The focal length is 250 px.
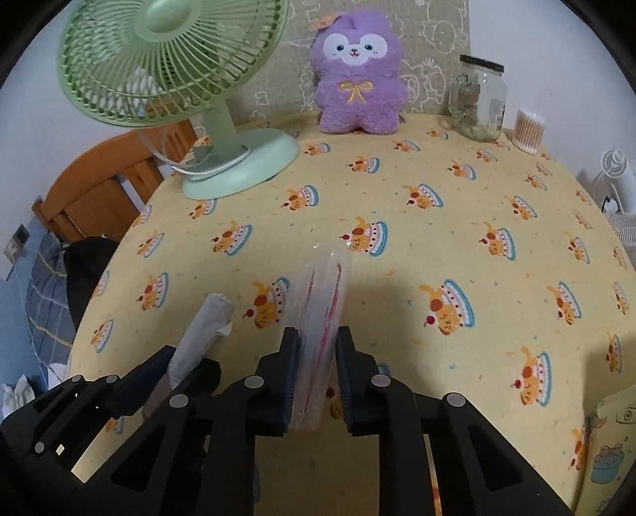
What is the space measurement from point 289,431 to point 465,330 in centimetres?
11.9

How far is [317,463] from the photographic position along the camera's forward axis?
100mm

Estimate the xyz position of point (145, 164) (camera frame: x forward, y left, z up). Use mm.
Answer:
(435, 403, 258)

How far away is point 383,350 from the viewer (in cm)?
13.3

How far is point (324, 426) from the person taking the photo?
112 mm

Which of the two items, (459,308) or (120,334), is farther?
(120,334)

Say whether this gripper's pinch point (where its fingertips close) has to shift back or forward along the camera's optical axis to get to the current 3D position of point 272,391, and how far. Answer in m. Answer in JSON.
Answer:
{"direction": "back", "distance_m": 0.053}

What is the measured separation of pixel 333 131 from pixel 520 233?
28.4cm

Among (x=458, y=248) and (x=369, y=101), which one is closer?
(x=458, y=248)

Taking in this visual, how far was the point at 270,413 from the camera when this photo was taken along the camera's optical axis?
0.222ft

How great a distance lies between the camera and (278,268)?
181 mm

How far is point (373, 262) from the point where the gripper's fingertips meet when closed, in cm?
7.3

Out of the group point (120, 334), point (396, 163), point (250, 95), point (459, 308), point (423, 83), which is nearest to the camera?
point (459, 308)

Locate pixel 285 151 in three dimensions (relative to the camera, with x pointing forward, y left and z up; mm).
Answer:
(284, 39, 156)

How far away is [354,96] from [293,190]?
17.4 cm

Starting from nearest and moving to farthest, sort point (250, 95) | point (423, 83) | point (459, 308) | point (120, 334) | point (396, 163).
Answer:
point (459, 308) < point (120, 334) < point (396, 163) < point (423, 83) < point (250, 95)

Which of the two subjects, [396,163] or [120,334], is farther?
[396,163]

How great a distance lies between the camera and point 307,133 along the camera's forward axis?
341 mm

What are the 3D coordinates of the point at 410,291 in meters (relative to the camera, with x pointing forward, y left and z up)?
(0.153, -0.062, -0.012)

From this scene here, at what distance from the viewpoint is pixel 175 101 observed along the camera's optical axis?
146 mm

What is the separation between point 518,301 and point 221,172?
0.320 meters

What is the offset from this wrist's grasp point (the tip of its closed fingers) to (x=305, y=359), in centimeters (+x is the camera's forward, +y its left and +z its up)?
(-1.8, 0.6, -0.4)

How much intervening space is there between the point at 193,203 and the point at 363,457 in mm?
303

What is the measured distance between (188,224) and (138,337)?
0.133 m

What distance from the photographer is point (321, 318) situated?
0.381 feet

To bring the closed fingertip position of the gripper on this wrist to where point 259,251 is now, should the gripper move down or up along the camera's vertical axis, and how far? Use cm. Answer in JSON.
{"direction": "up", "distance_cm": 5.5}

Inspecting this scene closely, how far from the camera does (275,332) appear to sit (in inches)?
5.92
